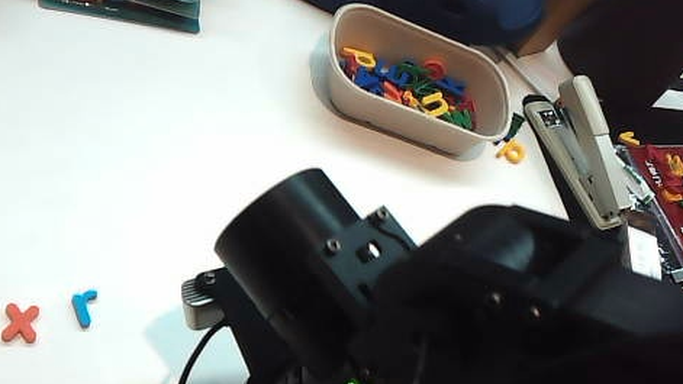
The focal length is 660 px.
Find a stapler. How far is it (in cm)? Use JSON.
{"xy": [572, 129], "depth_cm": 71.1}
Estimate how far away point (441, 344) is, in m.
0.208
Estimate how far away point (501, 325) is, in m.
0.197
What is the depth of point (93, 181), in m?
0.482
